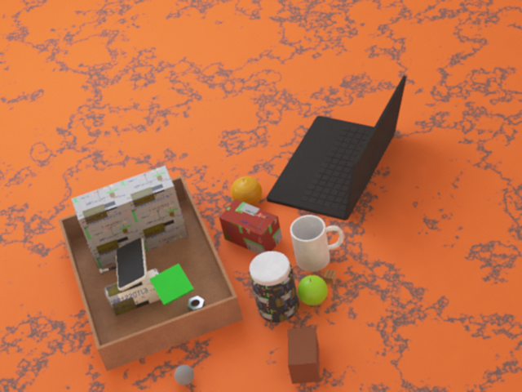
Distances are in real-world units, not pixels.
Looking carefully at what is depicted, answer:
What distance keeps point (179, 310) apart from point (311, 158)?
510 millimetres

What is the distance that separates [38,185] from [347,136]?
0.765m

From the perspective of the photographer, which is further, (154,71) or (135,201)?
(154,71)

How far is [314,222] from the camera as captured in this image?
2.252 m

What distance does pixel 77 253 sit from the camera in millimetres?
2403

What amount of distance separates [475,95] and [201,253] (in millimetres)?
792

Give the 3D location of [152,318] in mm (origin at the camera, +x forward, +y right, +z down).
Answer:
(2237, -232, 259)

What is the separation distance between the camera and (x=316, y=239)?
2.195m

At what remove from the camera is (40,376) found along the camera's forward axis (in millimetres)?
2177

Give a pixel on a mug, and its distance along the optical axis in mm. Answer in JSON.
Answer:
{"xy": [312, 242], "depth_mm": 2198}

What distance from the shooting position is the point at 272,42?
285.0 centimetres

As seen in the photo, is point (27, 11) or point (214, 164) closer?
point (214, 164)

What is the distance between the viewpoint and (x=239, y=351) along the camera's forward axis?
7.036 ft

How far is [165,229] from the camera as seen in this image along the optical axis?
234.7 centimetres

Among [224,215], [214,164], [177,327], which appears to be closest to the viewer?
[177,327]

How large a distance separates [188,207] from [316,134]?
0.363 m

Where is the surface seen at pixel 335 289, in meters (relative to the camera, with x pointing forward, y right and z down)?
(2.219, 0.157, 0.197)

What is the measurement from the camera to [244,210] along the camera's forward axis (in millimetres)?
2319
